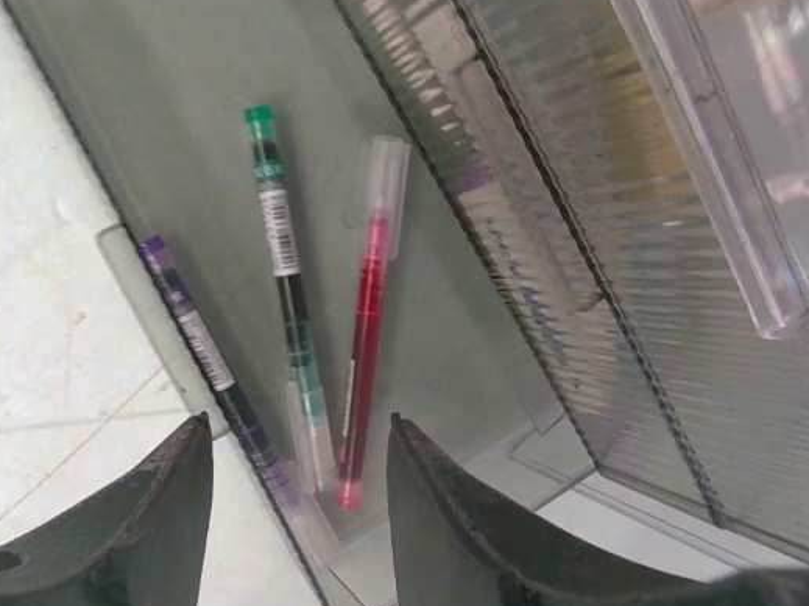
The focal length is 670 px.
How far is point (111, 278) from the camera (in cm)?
23.8
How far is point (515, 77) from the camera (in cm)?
14.8
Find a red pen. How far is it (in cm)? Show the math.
Pixel: (390, 155)
Opposite edges: (349, 507), (392, 138)
Apparent size = √((392 - 349)² + (507 - 138)²) = 371 px
Physical size ≈ 14.3 cm
Distance = focal length × physical size / apparent size = 670 × 14.3 / 371 = 25.8 cm
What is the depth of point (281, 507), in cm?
26.7
